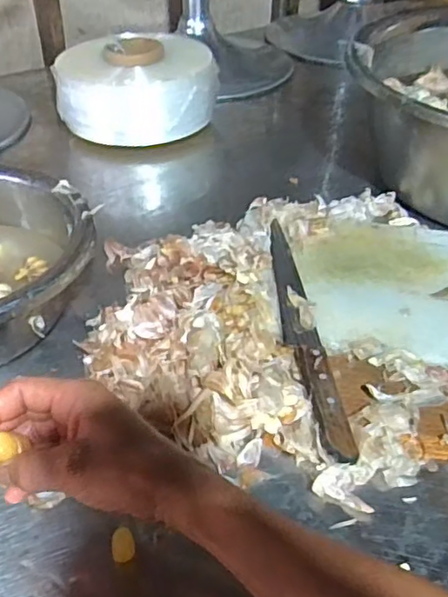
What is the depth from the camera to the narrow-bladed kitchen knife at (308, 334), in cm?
58.0
